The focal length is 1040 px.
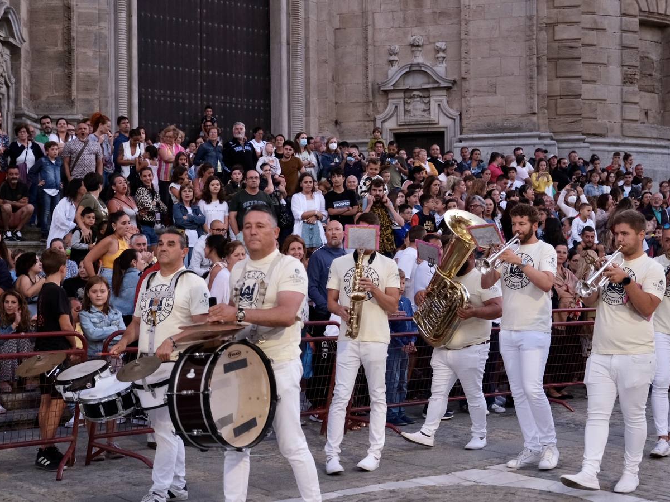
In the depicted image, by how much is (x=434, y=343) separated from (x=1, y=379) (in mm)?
3678

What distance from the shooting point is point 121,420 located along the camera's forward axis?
9393mm

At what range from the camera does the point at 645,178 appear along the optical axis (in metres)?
22.5

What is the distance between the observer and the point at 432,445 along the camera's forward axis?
9.23 m

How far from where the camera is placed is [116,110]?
21.1 m

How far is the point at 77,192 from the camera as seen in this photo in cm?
1292

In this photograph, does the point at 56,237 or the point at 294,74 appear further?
the point at 294,74

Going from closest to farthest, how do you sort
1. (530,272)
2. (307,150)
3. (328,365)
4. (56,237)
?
1. (530,272)
2. (328,365)
3. (56,237)
4. (307,150)

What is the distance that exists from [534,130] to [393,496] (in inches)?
732

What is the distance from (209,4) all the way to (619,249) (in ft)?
57.7

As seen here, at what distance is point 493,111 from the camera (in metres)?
25.1

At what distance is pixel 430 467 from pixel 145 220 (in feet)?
21.2

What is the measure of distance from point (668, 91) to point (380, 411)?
2238 cm

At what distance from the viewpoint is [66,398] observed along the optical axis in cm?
735

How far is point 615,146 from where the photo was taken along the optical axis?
85.9ft

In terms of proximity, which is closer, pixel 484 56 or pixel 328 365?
pixel 328 365

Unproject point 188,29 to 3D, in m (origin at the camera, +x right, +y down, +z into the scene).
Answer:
(-3.27, -4.94, 23.31)

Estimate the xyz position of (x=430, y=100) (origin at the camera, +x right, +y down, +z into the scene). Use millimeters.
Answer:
(2325, -3688, 25480)

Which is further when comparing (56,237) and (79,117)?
(79,117)

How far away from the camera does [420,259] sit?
11968 millimetres

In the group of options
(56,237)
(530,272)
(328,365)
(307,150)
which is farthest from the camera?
(307,150)

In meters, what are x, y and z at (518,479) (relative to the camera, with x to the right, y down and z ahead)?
(1.40, 1.75, 7.96)

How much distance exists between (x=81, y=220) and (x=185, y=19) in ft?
38.9
